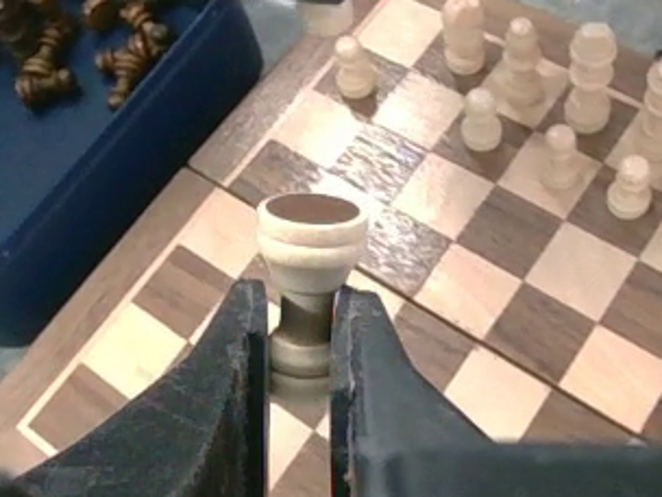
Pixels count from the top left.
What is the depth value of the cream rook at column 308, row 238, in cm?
Around 13.8 centimeters.
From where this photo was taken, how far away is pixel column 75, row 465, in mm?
Around 82 millimeters.
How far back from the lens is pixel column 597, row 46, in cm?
Around 33.2 centimeters.
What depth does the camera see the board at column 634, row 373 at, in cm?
Around 32.6 centimeters.
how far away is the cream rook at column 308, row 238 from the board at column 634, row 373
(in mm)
Around 222 millimeters.
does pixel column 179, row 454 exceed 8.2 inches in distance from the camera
No.
